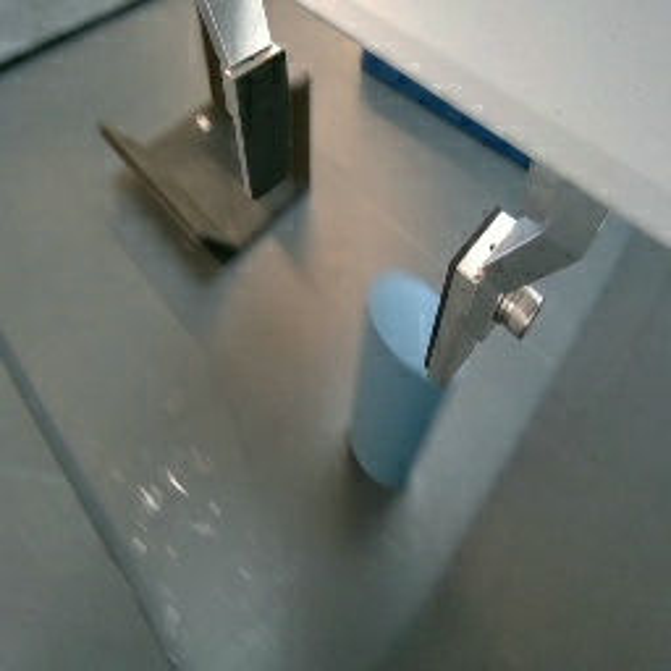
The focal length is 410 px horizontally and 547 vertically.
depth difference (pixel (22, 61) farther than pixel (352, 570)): 7.0 inches
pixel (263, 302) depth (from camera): 11.2 inches
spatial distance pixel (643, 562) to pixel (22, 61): 21.7 inches
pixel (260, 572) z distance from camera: 8.4 inches
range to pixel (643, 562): 6.3 inches
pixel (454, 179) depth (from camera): 13.5 inches
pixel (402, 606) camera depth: 8.2 inches
